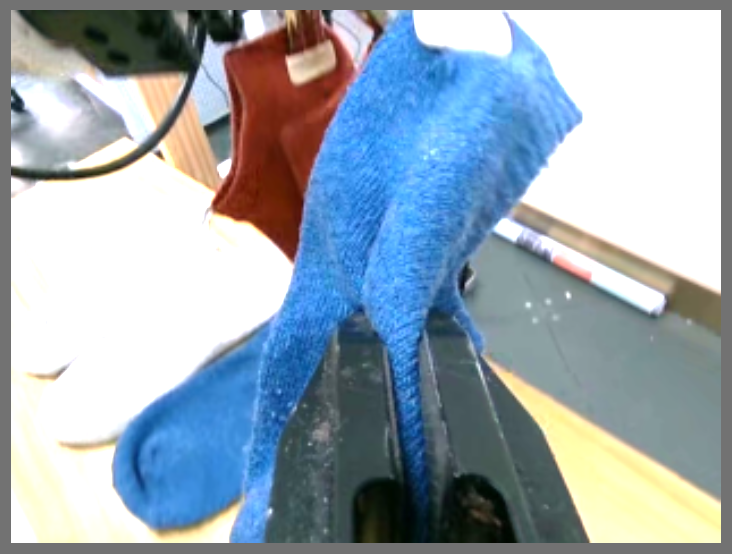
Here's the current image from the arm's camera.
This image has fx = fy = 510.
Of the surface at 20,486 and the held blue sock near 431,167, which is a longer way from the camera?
the surface at 20,486

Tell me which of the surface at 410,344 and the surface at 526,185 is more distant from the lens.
the surface at 526,185

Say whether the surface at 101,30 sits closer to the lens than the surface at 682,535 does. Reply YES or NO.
YES

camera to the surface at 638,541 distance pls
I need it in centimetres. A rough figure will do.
25 centimetres

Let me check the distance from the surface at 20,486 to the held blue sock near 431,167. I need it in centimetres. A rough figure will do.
34 centimetres

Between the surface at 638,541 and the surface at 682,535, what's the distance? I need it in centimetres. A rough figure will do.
2 centimetres

